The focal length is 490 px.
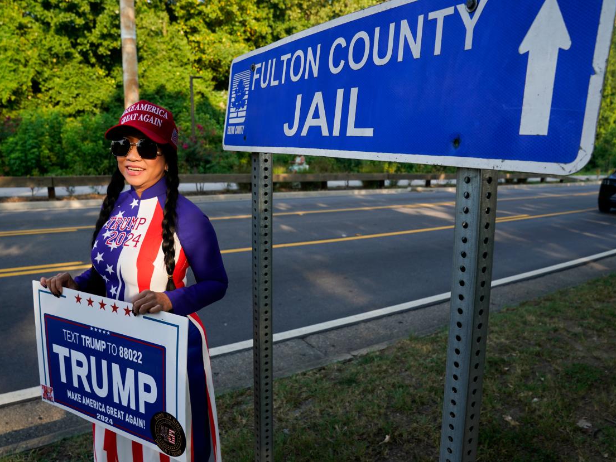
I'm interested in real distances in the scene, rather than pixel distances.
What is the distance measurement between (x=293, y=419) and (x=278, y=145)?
2.09 metres

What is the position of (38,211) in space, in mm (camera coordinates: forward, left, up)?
(12183, 6754, 482)

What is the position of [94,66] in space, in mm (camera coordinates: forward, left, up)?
(27718, 12134, 9342)

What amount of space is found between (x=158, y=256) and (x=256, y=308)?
0.51 m

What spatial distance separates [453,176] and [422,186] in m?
1.86

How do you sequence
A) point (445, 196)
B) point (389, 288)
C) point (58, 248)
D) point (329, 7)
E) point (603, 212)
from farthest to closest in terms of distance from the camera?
point (329, 7) → point (445, 196) → point (603, 212) → point (58, 248) → point (389, 288)

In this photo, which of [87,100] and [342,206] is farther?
[87,100]

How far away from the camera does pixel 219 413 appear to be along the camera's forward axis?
339 cm

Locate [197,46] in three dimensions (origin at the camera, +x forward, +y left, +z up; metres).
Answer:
(30.01, 6.76, 11.31)

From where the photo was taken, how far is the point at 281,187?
19.4 metres

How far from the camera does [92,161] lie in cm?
1777

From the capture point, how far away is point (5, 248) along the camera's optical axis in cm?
809

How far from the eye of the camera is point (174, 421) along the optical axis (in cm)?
186

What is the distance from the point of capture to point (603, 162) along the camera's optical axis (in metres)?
41.0

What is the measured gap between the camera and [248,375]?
4.17m

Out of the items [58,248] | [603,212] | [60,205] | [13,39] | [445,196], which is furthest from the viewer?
[13,39]

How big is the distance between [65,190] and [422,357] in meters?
16.4

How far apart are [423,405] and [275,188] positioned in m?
16.0

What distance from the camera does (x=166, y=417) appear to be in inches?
73.8

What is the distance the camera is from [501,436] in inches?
122

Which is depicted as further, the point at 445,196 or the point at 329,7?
the point at 329,7

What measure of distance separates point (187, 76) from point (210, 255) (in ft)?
95.7

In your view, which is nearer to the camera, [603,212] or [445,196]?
[603,212]
